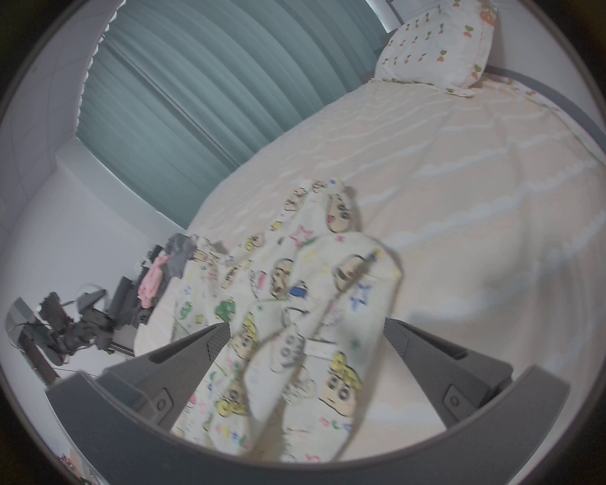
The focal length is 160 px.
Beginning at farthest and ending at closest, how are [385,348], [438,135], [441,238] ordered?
[438,135]
[441,238]
[385,348]

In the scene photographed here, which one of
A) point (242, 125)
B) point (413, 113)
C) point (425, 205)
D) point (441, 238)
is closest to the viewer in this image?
point (441, 238)

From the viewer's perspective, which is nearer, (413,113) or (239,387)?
(239,387)

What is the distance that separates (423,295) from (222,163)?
1.825 m

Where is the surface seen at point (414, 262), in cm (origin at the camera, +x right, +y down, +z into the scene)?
(9.7, 1.8, 12.5)

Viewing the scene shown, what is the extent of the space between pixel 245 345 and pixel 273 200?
30.0 cm

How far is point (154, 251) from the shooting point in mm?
1866

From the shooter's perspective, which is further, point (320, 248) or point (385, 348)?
point (320, 248)

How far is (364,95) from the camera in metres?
0.491

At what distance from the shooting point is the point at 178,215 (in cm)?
208.0

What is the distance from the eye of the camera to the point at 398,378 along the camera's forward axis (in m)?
0.079

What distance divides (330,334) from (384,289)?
0.056 metres

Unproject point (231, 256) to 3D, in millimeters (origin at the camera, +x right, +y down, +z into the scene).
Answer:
(-126, 26, 276)

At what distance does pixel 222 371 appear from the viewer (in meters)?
0.169

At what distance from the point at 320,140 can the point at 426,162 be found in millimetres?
355

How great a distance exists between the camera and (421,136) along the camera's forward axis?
0.199m

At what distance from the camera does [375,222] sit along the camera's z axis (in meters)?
0.170

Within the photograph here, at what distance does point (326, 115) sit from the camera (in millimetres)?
626

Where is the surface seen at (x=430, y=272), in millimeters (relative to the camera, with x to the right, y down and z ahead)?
(104, 24, 112)

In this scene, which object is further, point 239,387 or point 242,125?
point 242,125

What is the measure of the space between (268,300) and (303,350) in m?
0.069

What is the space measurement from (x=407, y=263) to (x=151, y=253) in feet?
9.325

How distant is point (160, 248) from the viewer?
189.6 cm
